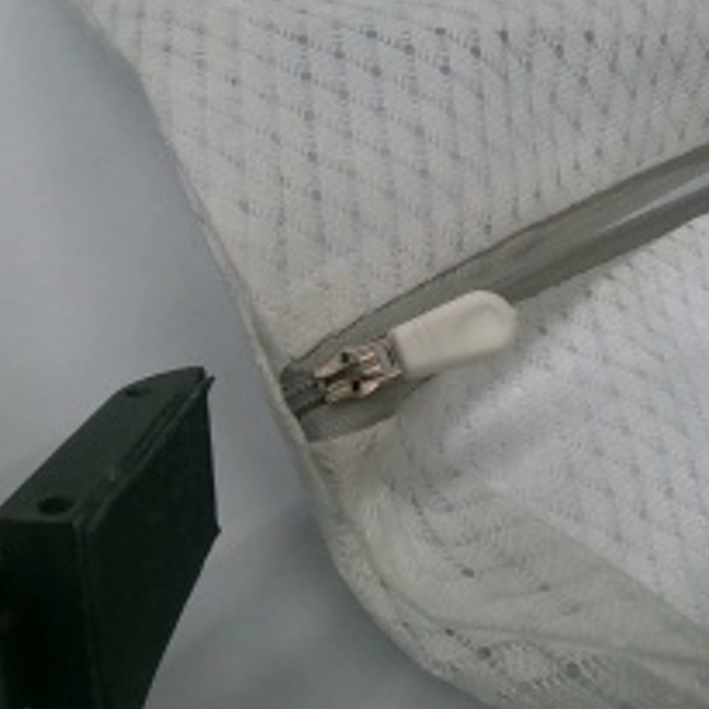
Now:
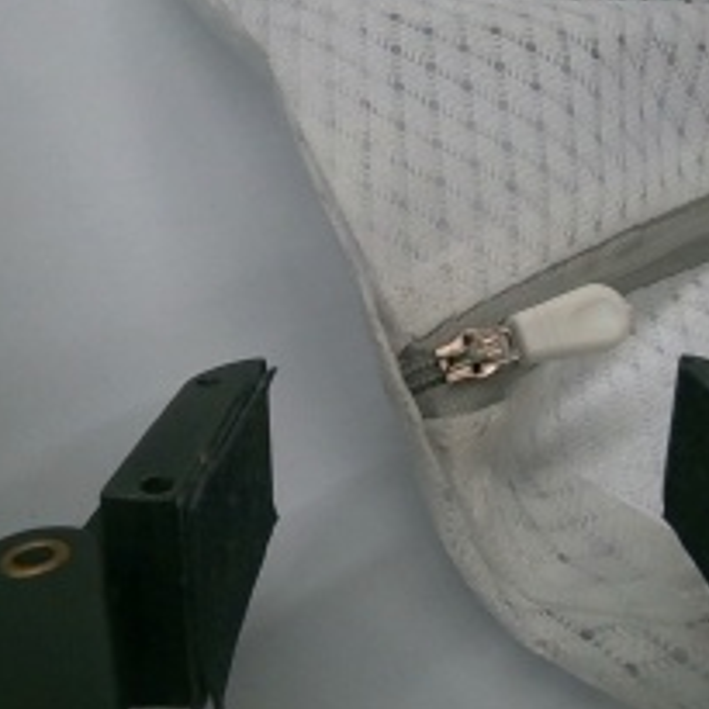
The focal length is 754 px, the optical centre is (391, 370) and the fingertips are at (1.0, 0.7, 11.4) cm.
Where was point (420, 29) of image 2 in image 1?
[294, 38]
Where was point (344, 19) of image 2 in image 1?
[217, 32]
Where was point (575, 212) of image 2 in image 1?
[461, 217]
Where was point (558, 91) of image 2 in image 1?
[438, 93]
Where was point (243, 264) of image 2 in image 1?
[142, 290]
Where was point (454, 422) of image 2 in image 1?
[337, 443]
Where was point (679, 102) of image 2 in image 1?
[571, 95]
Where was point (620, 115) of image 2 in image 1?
[507, 113]
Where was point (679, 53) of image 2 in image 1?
[566, 45]
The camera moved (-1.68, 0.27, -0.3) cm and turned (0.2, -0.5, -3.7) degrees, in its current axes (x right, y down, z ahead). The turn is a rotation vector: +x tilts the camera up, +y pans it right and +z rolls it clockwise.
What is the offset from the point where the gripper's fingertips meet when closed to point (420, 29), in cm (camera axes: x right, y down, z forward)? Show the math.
In image 1: (294, 38)
Lens distortion: small
Without the rotation = (294, 38) rotated by (-0.2, 0.5, 3.7) degrees = (322, 36)
Parallax in x = 322 - 420 = -98 px
Pixels from centre = 322 - 391 = -69 px
Depth = (focal length * move right - pixels from centre * move ahead) / parallax = (754 * (-1.68) - (-69) * (-0.3)) / (-98) = (-1266.72 - 20.7) / (-98) = -1287.42 / (-98) = 13.1 cm
Right of the camera = (x - centre x) * depth / focal length = (420 - 391) * 13.1 / 754 = 0.5 cm
Down from the camera = (y - centre y) * depth / focal length = (29 - 370) * 13.1 / 754 = -5.9 cm
From the fingertips = (right, down, depth) - fingertips = (0.5, -5.9, 13.1) - (1.0, 0.7, 11.4) = (-0.5, -6.6, 1.7) cm
Between the fingers? no
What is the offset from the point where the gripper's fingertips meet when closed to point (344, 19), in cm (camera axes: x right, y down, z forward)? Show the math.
In image 1: (217, 32)
Lens distortion: small
Without the rotation = (217, 32) rotated by (-0.2, 0.5, 3.7) degrees = (246, 26)
Parallax in x = 246 - 344 = -98 px
Pixels from centre = 246 - 391 = -145 px
Depth = (focal length * move right - pixels from centre * move ahead) / parallax = (754 * (-1.68) - (-145) * (-0.3)) / (-98) = (-1266.72 - 43.5) / (-98) = -1310.22 / (-98) = 13.4 cm
Right of the camera = (x - centre x) * depth / focal length = (344 - 391) * 13.4 / 754 = -0.8 cm
Down from the camera = (y - centre y) * depth / focal length = (19 - 370) * 13.4 / 754 = -6.2 cm
From the fingertips = (right, down, depth) - fingertips = (-0.8, -6.2, 13.4) - (1.0, 0.7, 11.4) = (-1.8, -6.9, 2.0) cm
Between the fingers? no
